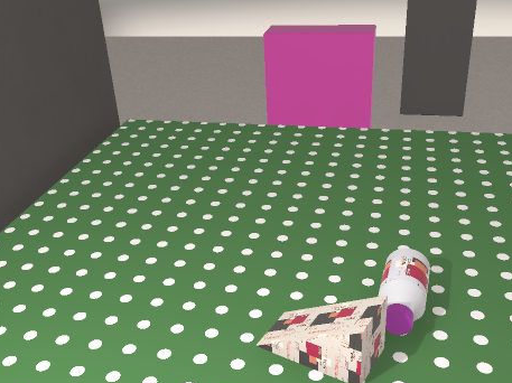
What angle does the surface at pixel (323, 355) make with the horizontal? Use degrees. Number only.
90
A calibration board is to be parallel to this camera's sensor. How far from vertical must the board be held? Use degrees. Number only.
28
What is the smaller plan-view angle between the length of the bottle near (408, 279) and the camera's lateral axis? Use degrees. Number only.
72
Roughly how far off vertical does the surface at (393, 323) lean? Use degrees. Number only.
0
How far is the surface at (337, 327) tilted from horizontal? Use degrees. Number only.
30
